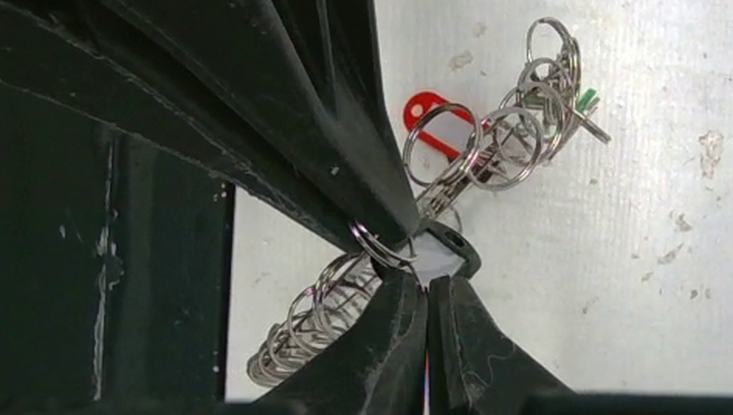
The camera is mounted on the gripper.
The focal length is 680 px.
Between pixel (x=182, y=123) and pixel (x=228, y=281), which is at greater depth?
pixel (x=228, y=281)

How far from the camera would you say pixel (x=206, y=138) is in m?
0.117m

ok so pixel (x=2, y=316) and pixel (x=357, y=163), which one is further away from the camera in this shot
pixel (x=2, y=316)

What depth would a depth sensor at the camera report for pixel (x=667, y=285) in m?
0.298m

From this vantage point, how far off is pixel (x=10, y=113) in m?
0.368m

Compute the norm of the vector from pixel (x=357, y=163) to pixel (x=206, y=138). [m]
0.028m

I'd like to know the distance between pixel (x=228, y=281) and pixel (x=182, y=123). [m]
0.239m

